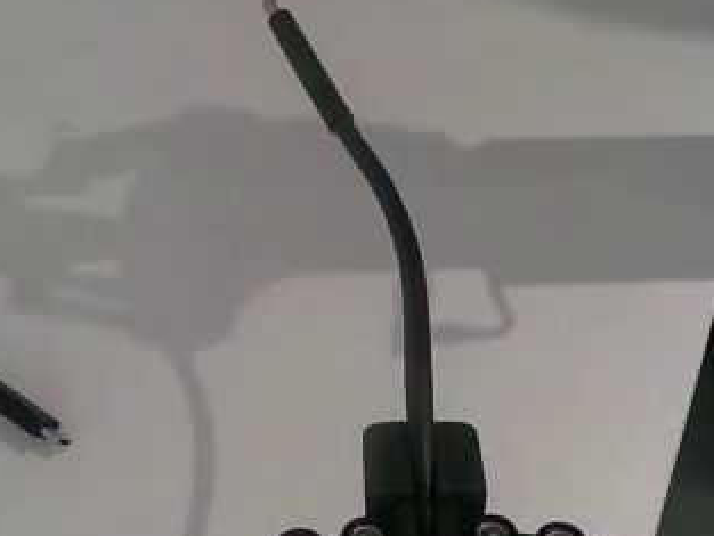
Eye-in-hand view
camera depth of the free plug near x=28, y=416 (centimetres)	25.3
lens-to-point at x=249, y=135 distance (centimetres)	33.3
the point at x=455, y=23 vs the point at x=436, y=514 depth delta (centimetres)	21.7
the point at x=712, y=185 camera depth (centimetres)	32.0
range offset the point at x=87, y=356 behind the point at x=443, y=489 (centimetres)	11.9
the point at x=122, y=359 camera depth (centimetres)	27.5
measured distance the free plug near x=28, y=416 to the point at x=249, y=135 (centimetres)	13.2
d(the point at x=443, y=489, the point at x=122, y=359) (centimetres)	14.8
